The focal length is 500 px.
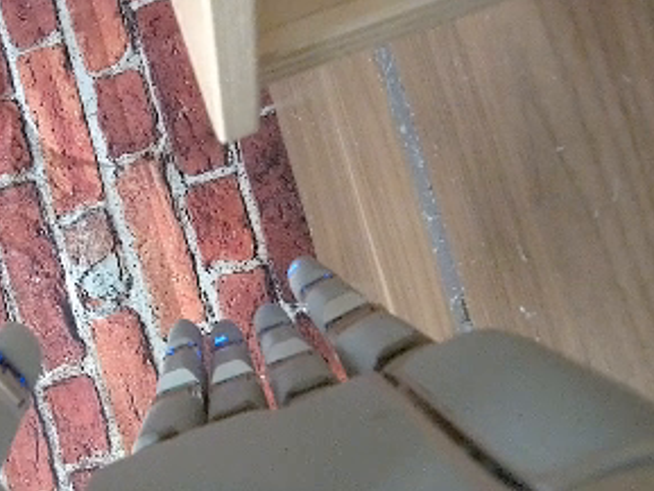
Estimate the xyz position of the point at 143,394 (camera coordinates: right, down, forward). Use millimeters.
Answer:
(-189, 145, 497)

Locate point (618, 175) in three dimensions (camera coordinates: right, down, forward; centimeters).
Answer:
(7.9, -1.8, 18.4)

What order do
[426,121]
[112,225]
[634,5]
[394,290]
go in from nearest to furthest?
[634,5]
[426,121]
[394,290]
[112,225]

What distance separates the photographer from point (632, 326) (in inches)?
7.63

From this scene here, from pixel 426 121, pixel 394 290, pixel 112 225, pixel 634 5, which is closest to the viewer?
pixel 634 5

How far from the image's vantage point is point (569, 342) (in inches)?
8.80

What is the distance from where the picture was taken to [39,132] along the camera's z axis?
1.611 feet

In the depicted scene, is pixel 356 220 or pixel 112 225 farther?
pixel 112 225

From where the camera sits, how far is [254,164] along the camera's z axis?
1.784ft

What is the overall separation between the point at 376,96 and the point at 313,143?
0.453 ft

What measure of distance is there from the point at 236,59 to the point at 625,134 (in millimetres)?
124

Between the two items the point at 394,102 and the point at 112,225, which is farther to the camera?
the point at 112,225

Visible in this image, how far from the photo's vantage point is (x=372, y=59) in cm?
31.5

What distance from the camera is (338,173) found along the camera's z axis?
1.376 feet

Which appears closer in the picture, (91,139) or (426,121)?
(426,121)

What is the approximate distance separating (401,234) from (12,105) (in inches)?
16.88

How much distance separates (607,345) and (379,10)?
0.452 ft

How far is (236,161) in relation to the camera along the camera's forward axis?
0.540 metres

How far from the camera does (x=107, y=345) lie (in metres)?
0.489

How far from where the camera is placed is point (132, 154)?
1.684ft

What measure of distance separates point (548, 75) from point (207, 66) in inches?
5.10

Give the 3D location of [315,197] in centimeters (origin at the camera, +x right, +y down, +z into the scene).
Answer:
(-1.5, -4.0, 49.3)

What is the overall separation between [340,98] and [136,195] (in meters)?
0.246
